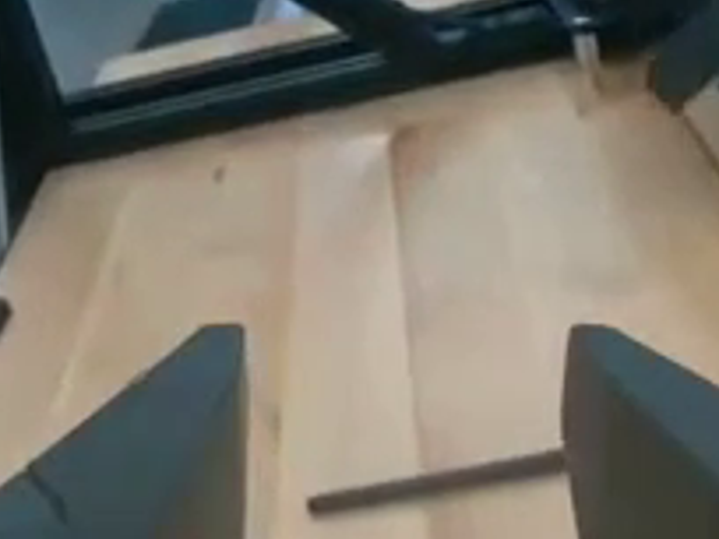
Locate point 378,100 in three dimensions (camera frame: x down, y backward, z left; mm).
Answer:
(-92, -619, -10)

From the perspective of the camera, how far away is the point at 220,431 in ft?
0.27

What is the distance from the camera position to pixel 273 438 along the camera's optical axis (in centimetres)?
39.1

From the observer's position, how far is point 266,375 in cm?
42.3

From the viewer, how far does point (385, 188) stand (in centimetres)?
53.0

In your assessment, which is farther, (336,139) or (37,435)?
(336,139)

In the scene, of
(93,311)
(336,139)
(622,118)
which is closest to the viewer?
(93,311)

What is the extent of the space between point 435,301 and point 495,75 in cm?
21.7

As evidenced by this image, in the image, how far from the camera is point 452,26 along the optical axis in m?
0.63

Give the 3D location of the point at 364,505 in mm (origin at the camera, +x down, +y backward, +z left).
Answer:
(71, -353, -1)

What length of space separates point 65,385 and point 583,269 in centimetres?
20.5

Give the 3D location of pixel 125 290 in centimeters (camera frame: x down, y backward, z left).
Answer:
(0.9, -50.3, 10.4)

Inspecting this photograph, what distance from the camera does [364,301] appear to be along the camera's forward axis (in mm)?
451

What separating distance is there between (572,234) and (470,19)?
21.4cm

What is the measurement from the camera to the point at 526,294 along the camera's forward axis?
1.412 feet

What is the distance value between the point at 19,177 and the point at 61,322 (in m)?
0.15

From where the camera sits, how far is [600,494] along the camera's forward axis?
0.10 metres

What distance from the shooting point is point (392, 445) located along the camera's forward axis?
374 millimetres

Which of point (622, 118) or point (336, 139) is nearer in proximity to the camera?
point (622, 118)

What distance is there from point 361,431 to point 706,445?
11.96 inches

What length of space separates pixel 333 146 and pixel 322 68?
0.07 metres

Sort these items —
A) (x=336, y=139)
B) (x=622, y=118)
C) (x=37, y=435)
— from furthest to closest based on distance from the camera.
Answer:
(x=336, y=139)
(x=622, y=118)
(x=37, y=435)
